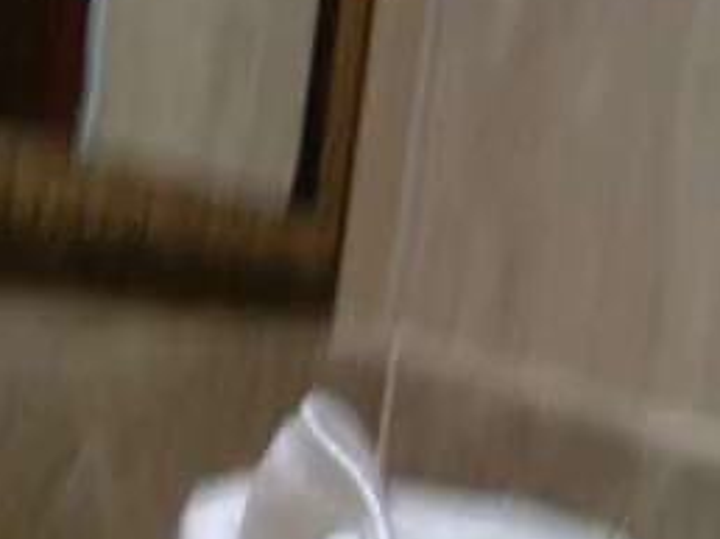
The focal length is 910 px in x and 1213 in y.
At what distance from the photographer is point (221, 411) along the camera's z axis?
19.67 inches

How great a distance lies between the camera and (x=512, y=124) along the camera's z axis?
59.2cm

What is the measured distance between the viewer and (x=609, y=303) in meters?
0.543

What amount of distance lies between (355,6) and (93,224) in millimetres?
204

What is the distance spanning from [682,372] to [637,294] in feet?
0.143

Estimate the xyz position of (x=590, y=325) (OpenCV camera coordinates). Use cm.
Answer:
(13.7, 2.6, 54.7)

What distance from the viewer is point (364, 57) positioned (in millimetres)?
562

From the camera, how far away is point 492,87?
0.602 metres

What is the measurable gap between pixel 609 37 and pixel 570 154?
0.056m

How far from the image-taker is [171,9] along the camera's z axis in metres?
0.743

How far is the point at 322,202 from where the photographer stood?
54.1cm

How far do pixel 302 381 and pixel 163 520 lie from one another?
119 millimetres

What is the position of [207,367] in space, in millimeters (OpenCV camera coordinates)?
(-83, 40, 489)

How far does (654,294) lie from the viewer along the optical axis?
1.740ft

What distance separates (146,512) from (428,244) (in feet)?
0.803

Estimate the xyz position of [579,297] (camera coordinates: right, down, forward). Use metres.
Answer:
(0.132, 0.014, 0.554)

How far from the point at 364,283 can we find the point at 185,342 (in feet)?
0.570

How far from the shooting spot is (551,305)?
56.2 centimetres
